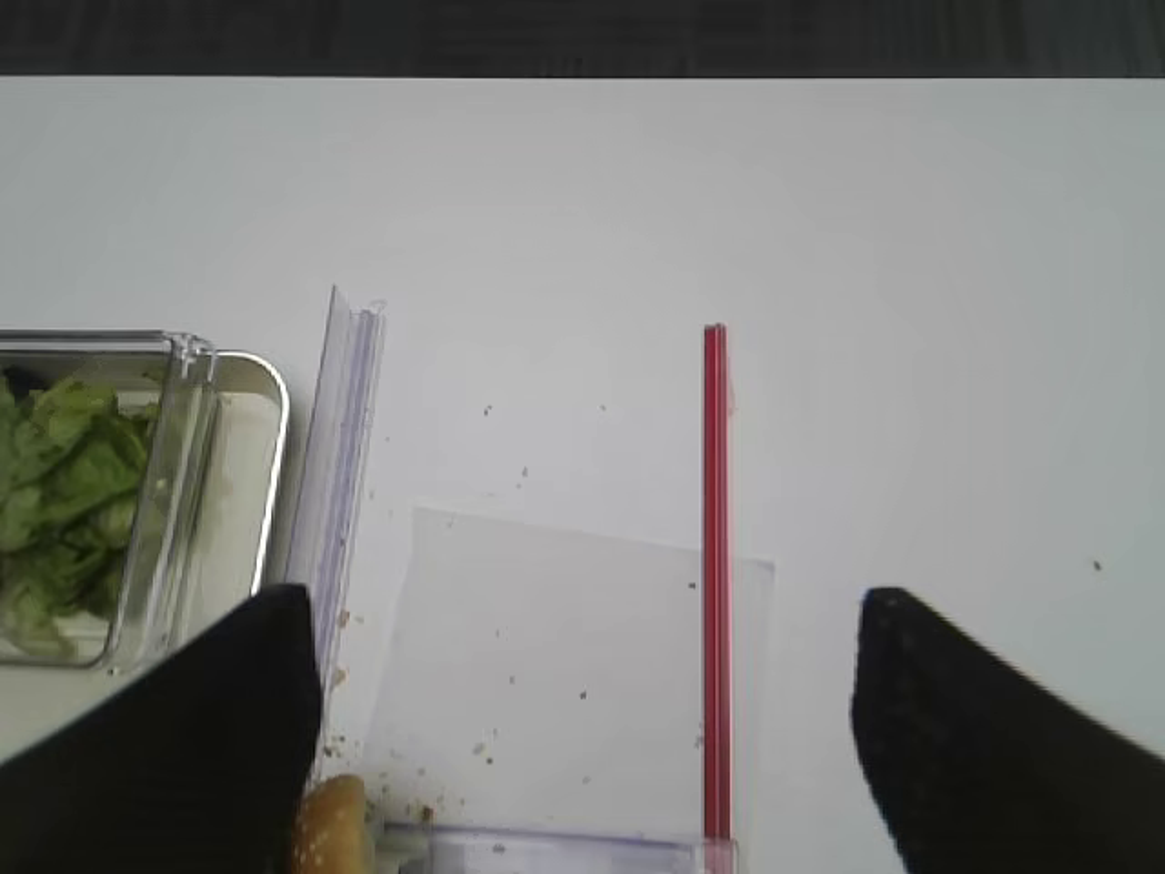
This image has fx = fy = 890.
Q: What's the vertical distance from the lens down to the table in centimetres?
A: 37.5 cm
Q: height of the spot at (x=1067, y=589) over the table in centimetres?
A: 0.0 cm
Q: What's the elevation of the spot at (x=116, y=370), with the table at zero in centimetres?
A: 2.3 cm
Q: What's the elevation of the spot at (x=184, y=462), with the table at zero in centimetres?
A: 2.2 cm
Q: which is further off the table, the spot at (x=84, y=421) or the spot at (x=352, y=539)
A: the spot at (x=84, y=421)
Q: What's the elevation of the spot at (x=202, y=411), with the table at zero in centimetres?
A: 2.0 cm
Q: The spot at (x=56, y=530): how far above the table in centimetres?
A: 2.8 cm
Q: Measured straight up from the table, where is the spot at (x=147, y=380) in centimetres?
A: 1.7 cm
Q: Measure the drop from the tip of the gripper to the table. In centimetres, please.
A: 25.2 cm
